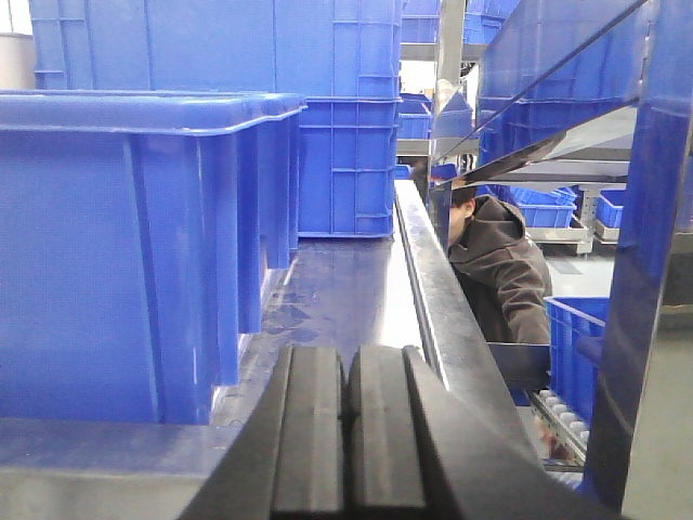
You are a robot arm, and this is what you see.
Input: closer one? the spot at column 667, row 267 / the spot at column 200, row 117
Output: The spot at column 667, row 267.
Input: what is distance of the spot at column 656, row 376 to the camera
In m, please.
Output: The camera is 0.21 m from the spot at column 656, row 376.
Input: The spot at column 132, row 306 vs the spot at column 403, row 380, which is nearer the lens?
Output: The spot at column 403, row 380 sits closer.
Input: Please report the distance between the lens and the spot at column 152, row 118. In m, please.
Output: Approximately 0.23 m.
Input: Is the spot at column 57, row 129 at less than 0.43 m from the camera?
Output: yep
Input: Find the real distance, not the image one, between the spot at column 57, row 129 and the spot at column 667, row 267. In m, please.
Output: Approximately 0.25 m.
